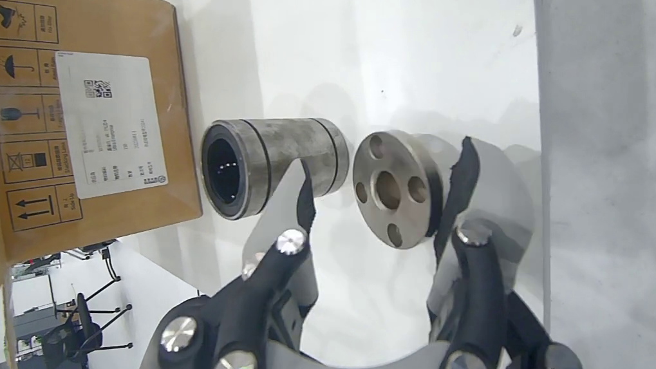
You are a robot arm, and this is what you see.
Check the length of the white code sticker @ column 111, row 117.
It comes to about 12.8 cm.
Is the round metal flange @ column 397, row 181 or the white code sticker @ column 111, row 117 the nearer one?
The round metal flange, it seems.
